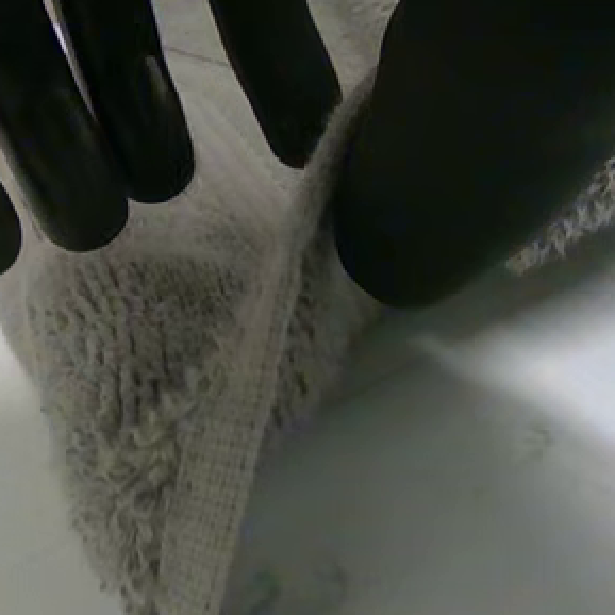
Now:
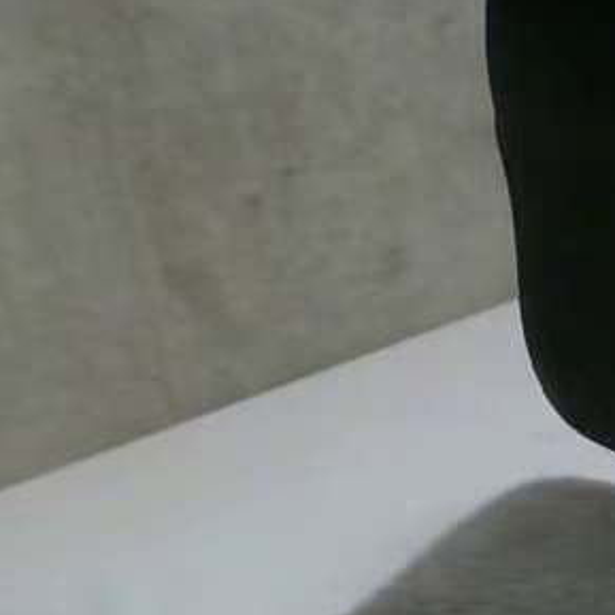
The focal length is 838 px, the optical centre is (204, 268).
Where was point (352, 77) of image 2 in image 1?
out of view
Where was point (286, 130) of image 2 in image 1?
out of view
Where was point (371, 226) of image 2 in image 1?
out of view
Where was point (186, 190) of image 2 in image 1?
out of view
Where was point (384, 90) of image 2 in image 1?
out of view
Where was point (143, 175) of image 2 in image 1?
out of view
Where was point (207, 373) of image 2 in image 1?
out of view
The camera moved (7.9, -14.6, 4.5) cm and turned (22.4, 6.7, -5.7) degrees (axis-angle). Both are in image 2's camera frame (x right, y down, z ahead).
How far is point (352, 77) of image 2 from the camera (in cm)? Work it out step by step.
Same point in image 1: out of view, so can't triangulate
Depth ≈ 69.8 cm
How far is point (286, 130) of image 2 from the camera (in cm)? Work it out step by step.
Same point in image 1: out of view, so can't triangulate
Depth ≈ 68.1 cm
